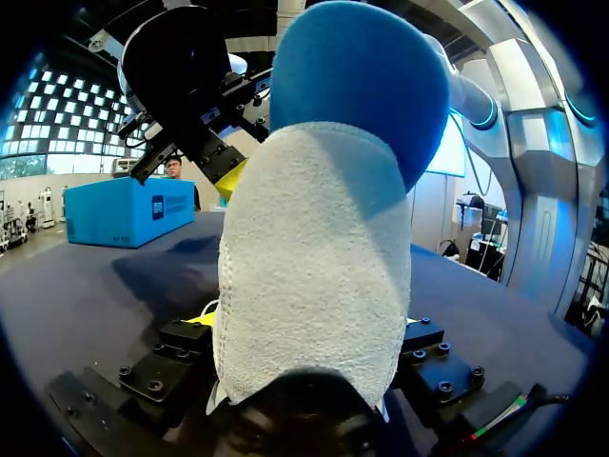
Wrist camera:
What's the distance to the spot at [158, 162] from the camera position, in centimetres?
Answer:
Somewhere near 10.2 cm.
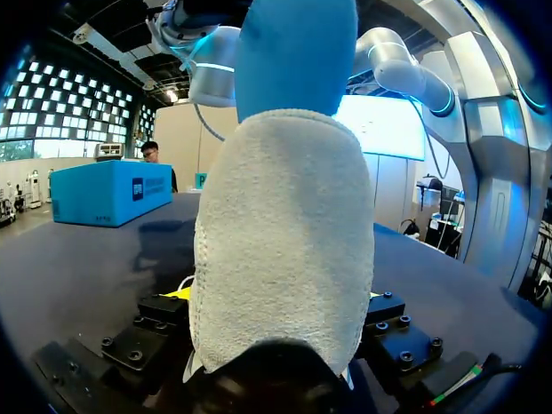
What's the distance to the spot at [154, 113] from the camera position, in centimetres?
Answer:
Somewhere near 458.1 cm.
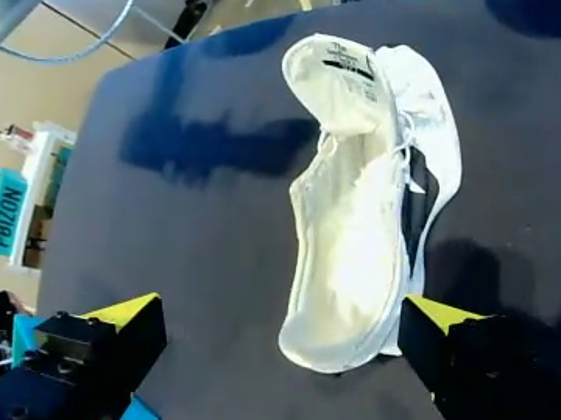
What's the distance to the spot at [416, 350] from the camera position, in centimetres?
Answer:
Somewhere near 9.3 cm.
